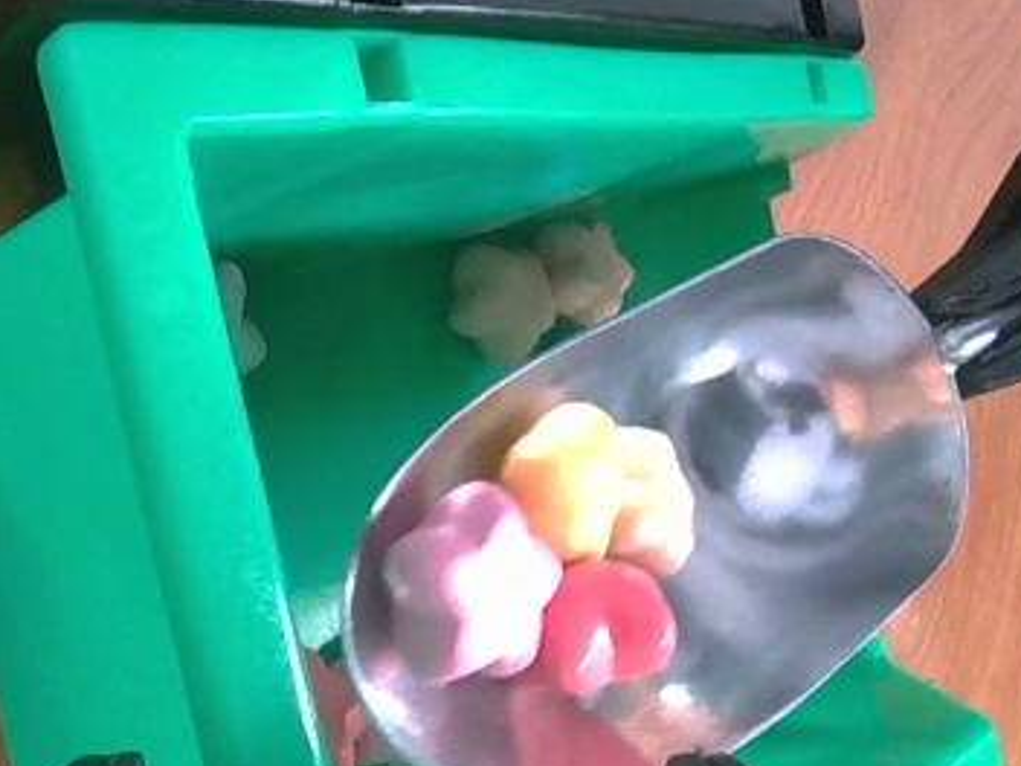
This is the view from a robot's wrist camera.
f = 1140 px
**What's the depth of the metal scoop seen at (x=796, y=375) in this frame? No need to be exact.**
18 centimetres

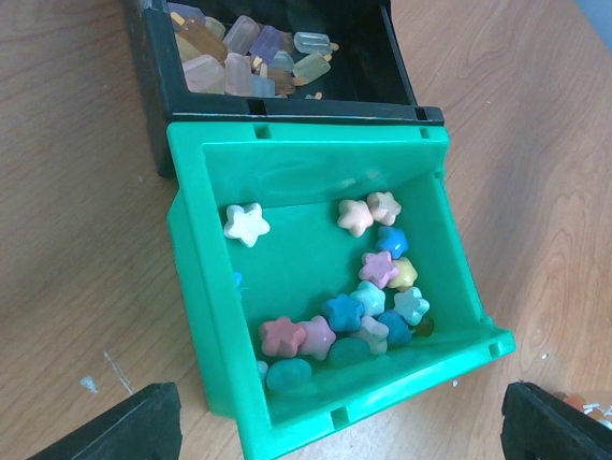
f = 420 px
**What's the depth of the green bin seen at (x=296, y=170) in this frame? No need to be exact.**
20 centimetres

